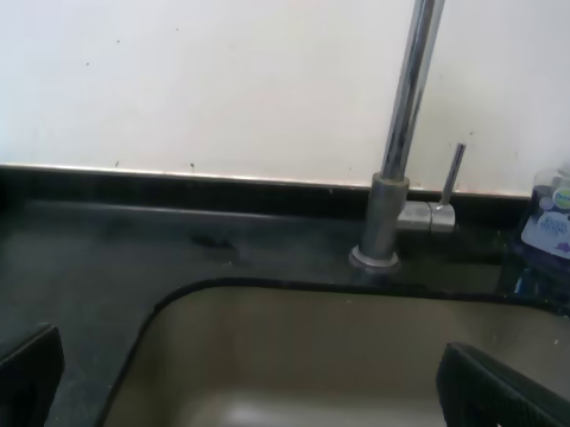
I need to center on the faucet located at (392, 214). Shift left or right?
It's right for the faucet located at (392, 214).
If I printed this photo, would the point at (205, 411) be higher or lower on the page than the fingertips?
The point at (205, 411) is lower in the photo.
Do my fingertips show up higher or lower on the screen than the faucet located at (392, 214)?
In the picture, the fingertips appear lower than the faucet located at (392, 214).
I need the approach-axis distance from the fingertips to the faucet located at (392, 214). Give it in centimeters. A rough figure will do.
Close to 28 centimeters.
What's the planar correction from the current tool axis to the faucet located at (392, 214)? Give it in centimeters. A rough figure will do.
Move the gripper 14 centimeters to the right and 11 centimeters down.
